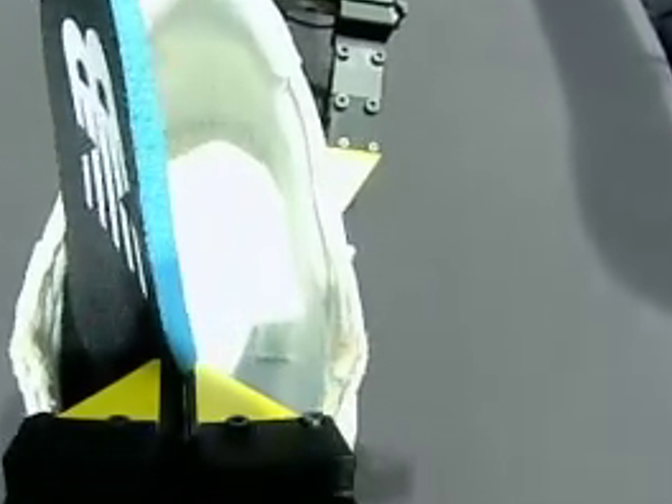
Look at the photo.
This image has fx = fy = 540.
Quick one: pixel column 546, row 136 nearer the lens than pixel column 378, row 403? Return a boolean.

false

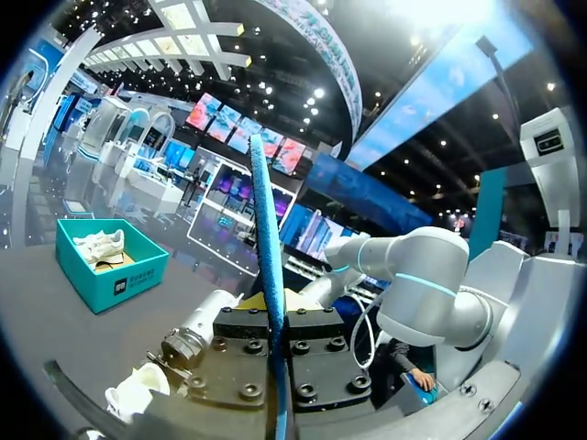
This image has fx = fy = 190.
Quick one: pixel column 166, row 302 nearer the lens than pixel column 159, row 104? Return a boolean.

true

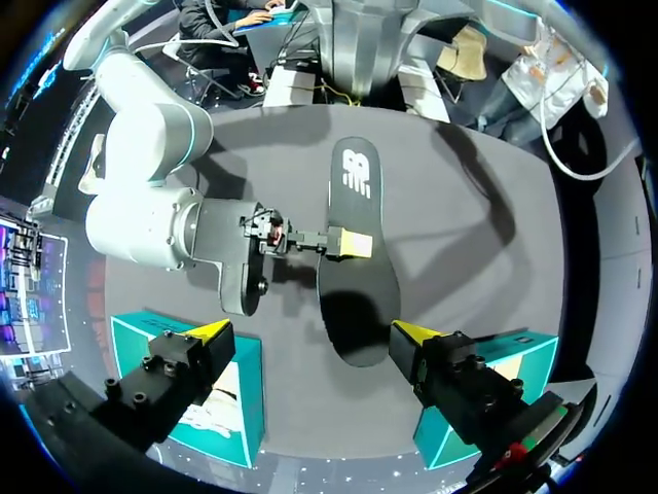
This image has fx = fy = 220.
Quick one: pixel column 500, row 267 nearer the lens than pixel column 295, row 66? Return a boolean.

true

